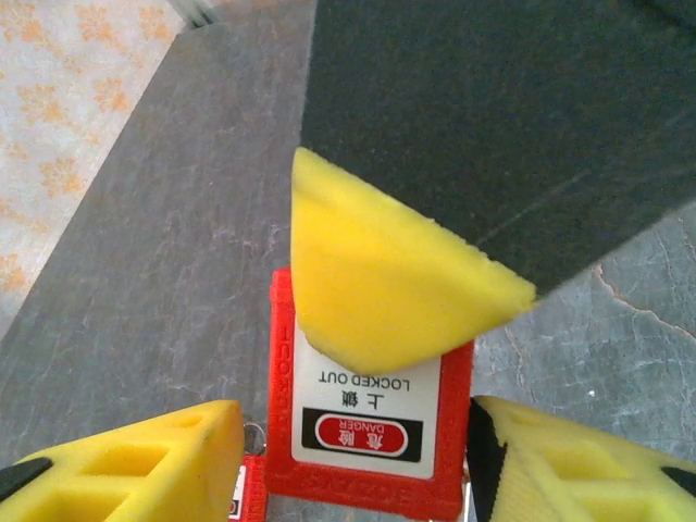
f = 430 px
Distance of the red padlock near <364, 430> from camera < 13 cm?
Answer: Yes.
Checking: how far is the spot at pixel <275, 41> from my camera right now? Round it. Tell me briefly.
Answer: The depth of the spot at pixel <275, 41> is 53 cm.
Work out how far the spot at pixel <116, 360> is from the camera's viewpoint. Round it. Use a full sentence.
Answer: Looking through the camera, the spot at pixel <116, 360> is about 41 cm away.
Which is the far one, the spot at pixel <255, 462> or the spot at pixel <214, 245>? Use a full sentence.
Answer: Measured from the camera, the farther of the spot at pixel <255, 462> and the spot at pixel <214, 245> is the spot at pixel <214, 245>.
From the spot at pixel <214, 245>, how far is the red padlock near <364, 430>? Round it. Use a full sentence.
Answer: The 3D distance between the spot at pixel <214, 245> and the red padlock near <364, 430> comes to 36 cm.
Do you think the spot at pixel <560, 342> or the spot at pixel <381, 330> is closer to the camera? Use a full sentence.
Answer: Of the spot at pixel <560, 342> and the spot at pixel <381, 330>, the one in front from the camera's view is the spot at pixel <381, 330>.
